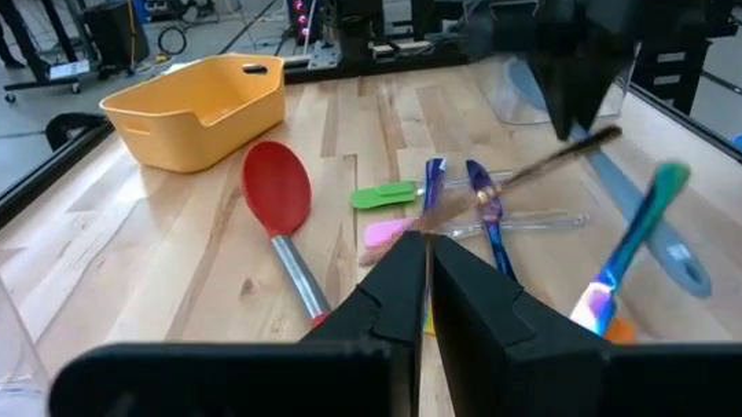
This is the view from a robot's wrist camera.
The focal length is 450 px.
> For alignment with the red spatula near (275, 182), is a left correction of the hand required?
yes
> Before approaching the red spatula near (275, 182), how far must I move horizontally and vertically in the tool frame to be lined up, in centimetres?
Shift 10.4 centimetres left and 8.1 centimetres down.
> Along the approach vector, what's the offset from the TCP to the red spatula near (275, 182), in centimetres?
Looks like 25.6 centimetres.
